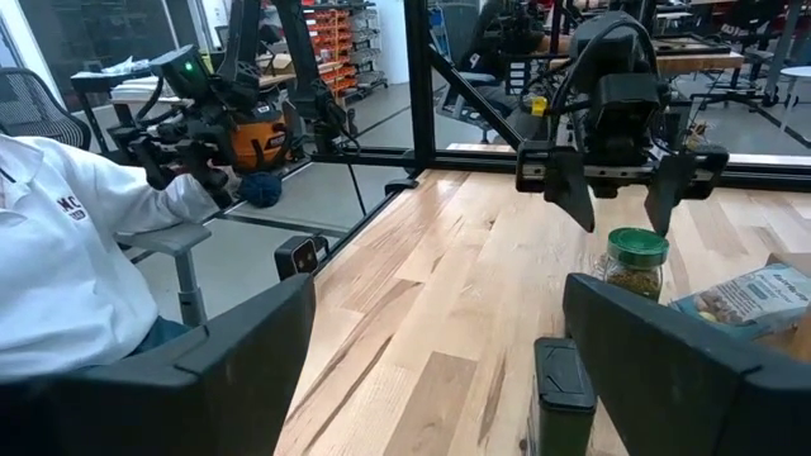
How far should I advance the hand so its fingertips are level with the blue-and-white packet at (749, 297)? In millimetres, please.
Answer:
230mm
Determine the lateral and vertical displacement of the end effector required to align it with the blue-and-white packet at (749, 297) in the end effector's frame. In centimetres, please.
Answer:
30.3cm to the right / 13.3cm down
